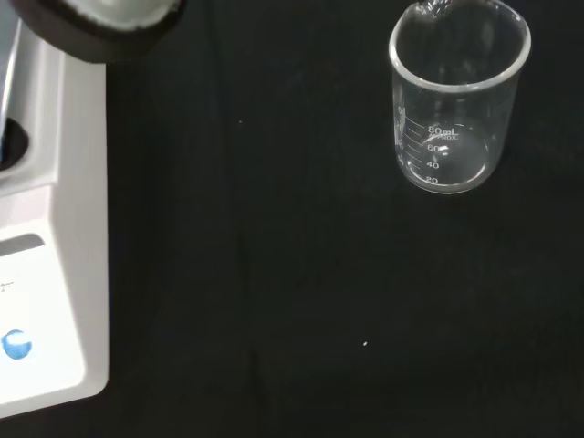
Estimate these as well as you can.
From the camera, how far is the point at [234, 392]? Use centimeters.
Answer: 23.7 centimeters
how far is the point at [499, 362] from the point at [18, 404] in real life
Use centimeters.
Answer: 19.7 centimeters
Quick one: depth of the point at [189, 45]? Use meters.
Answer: 0.351 meters
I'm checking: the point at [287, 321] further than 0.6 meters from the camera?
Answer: no
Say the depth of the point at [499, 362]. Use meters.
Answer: 0.227 meters
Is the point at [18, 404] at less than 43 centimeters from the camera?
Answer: yes
